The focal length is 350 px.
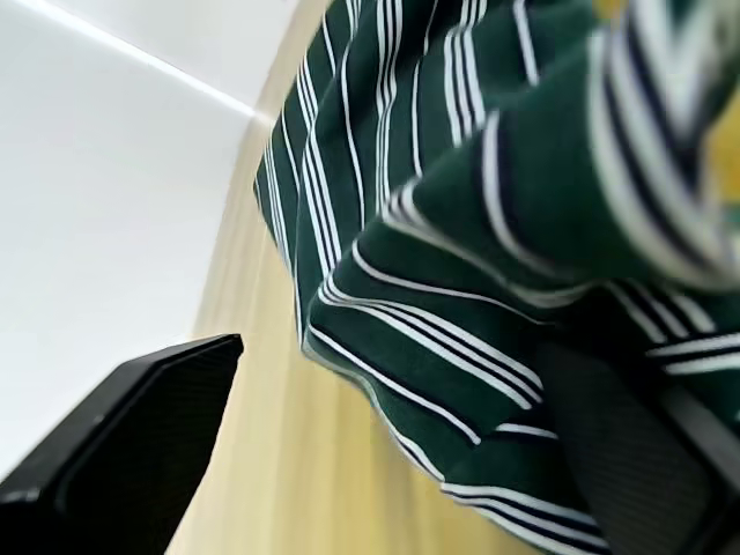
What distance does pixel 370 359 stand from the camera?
0.110m

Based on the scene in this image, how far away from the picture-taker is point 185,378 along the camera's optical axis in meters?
0.071

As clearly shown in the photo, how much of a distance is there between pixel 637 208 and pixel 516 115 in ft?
0.092

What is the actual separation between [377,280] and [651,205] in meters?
0.063

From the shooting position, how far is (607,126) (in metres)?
0.060

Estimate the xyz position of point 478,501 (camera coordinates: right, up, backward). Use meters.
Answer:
(0.029, -0.057, -0.100)

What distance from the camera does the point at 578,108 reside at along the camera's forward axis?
2.42 inches

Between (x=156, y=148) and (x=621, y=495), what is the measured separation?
908 millimetres

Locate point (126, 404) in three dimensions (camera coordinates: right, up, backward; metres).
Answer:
(-0.040, -0.017, -0.056)

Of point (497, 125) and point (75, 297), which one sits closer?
point (497, 125)

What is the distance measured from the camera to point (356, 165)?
0.144m

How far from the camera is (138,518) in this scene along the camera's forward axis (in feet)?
0.187

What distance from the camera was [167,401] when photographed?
0.065m

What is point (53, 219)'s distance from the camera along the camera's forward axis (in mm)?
588

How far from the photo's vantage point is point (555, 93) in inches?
2.51

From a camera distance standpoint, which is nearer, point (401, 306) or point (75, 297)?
point (401, 306)

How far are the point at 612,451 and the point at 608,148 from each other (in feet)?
0.174

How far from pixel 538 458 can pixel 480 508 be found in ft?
0.079

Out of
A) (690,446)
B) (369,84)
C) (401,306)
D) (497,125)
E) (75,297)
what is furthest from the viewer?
(75,297)

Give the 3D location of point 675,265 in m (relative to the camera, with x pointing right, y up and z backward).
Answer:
(0.057, 0.007, -0.066)

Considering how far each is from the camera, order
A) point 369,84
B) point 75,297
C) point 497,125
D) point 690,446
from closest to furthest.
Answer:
point 690,446
point 497,125
point 369,84
point 75,297

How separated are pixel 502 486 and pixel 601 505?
3.3cm
